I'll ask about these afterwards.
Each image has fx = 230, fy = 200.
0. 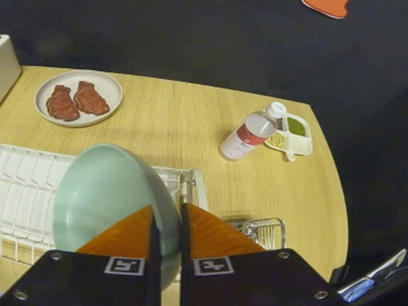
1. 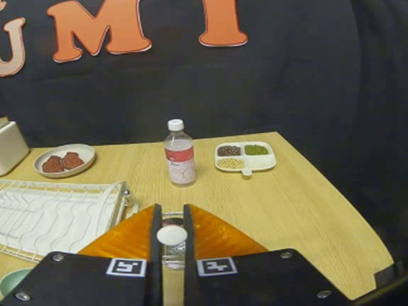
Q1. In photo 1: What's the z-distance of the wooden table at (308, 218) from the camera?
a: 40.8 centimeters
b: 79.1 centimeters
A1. a

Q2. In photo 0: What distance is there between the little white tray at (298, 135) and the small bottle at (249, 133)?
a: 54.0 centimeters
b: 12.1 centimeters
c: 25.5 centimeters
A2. c

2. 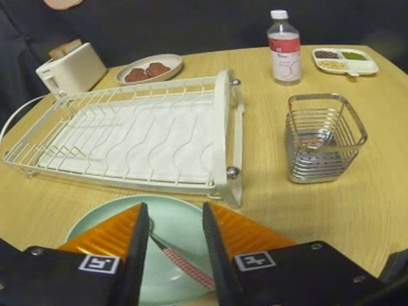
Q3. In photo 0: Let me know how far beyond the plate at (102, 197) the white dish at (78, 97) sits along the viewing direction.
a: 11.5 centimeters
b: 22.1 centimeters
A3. b

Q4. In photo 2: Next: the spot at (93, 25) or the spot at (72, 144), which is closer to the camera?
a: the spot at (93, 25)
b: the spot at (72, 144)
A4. b

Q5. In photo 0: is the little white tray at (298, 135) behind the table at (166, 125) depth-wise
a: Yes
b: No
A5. a

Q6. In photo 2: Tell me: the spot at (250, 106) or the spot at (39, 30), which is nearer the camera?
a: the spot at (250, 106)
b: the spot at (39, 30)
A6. a

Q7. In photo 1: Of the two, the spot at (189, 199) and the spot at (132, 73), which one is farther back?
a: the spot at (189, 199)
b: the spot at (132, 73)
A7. b

